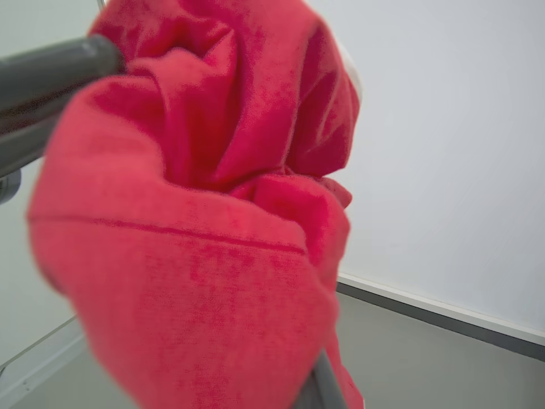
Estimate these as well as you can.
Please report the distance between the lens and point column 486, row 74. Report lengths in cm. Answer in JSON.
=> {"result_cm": 40}
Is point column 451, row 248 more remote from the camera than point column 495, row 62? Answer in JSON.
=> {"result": true}
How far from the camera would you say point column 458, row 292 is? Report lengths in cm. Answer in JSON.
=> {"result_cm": 56}
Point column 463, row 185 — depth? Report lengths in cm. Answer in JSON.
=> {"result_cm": 47}
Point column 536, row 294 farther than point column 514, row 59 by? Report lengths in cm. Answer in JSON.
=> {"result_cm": 11}
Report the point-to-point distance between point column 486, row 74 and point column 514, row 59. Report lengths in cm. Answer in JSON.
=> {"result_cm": 3}
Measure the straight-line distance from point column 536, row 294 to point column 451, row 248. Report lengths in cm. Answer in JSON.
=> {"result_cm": 16}
